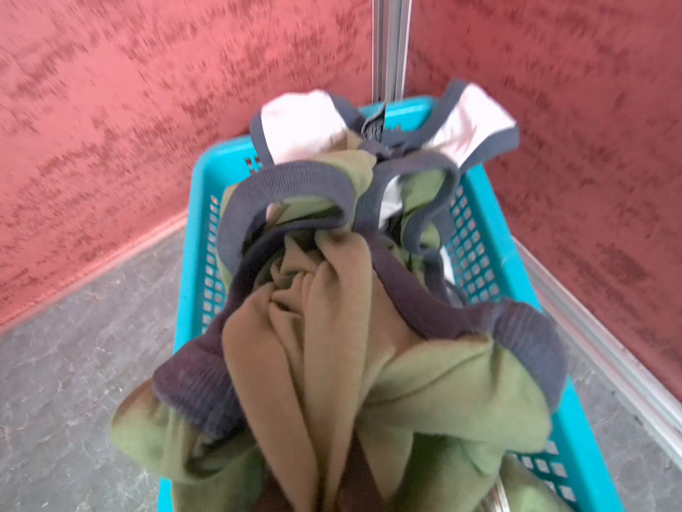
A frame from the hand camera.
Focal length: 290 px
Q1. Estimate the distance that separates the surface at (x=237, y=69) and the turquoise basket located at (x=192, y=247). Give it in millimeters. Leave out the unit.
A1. 189

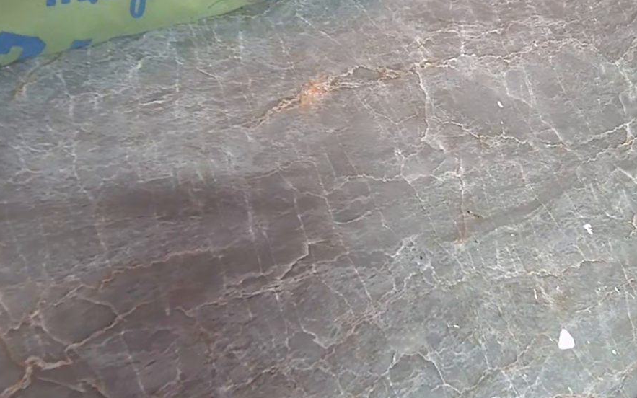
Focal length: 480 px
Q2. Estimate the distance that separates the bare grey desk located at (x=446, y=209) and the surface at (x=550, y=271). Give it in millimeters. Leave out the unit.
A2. 62

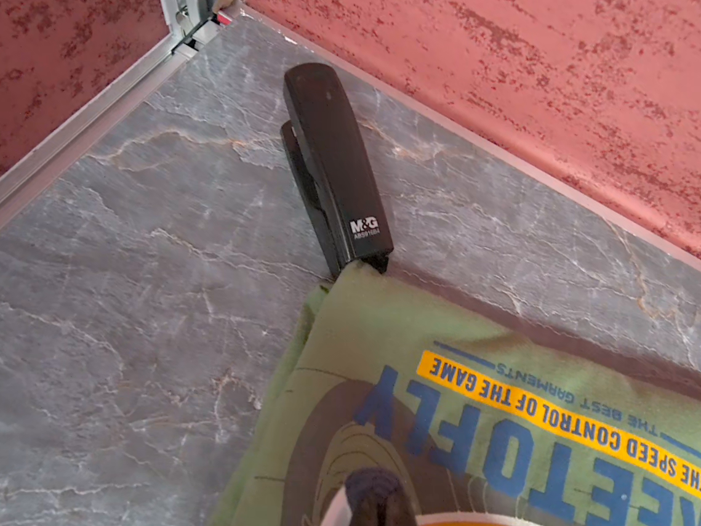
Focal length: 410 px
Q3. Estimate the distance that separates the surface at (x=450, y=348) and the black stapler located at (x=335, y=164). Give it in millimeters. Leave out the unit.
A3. 98

